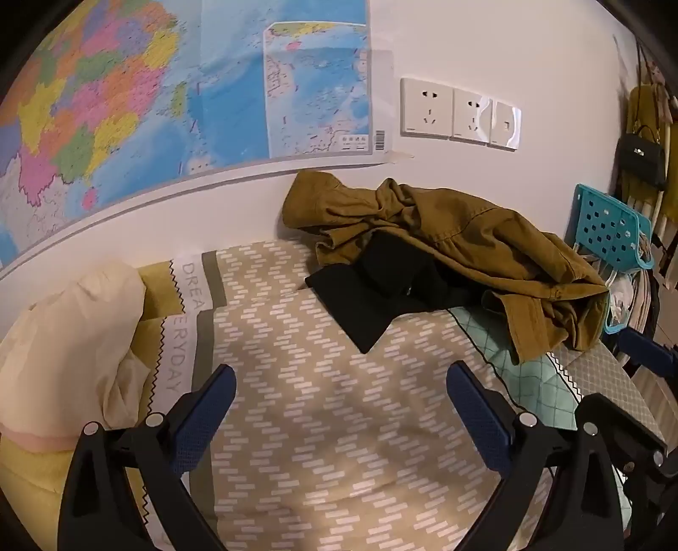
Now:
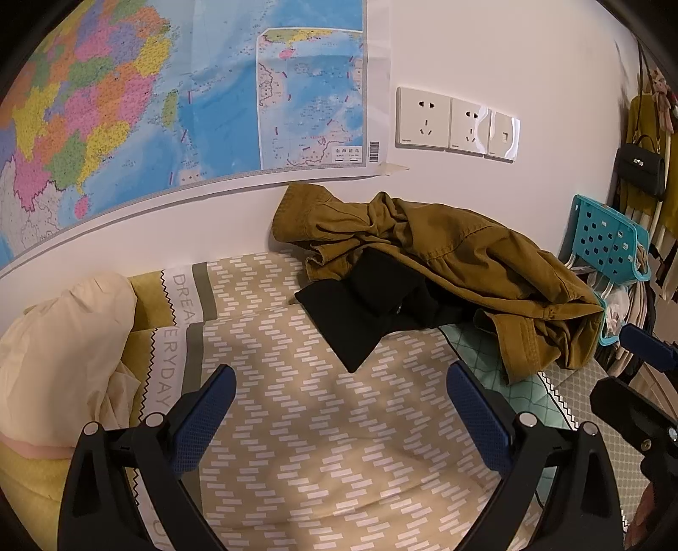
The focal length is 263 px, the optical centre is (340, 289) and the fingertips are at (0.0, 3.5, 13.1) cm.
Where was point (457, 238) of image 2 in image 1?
[464, 220]
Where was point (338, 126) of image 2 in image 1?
[344, 115]
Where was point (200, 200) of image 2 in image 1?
[210, 188]
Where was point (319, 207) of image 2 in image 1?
[329, 193]
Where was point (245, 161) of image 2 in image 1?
[254, 150]
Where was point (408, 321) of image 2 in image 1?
[418, 304]
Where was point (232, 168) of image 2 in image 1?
[241, 156]
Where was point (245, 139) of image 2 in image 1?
[253, 128]
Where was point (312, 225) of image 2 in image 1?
[322, 209]
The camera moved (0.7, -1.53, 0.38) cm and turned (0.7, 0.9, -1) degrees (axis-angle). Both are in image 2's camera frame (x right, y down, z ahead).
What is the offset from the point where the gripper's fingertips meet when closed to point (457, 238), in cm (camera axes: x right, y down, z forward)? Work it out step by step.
Match in image 1: (464, 220)
Lens distortion: too large to triangulate
Depth ≈ 25.1 cm
Right of the camera ≈ 12.2 cm
Down from the camera ≈ -5.4 cm
Offset = (right, down, depth) - fingertips = (12.2, -5.4, 25.1) - (0.0, 3.5, 13.1) = (12.2, -8.9, 12.0) cm
Between the fingers? no
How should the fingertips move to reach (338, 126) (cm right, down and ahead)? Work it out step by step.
Match in image 1: (344, 115)
Lens distortion: too large to triangulate
Depth ≈ 26.3 cm
Right of the camera ≈ -0.3 cm
Down from the camera ≈ -19.1 cm
Offset = (right, down, depth) - fingertips = (-0.3, -19.1, 26.3) - (0.0, 3.5, 13.1) = (-0.3, -22.6, 13.2) cm
Between the fingers? no
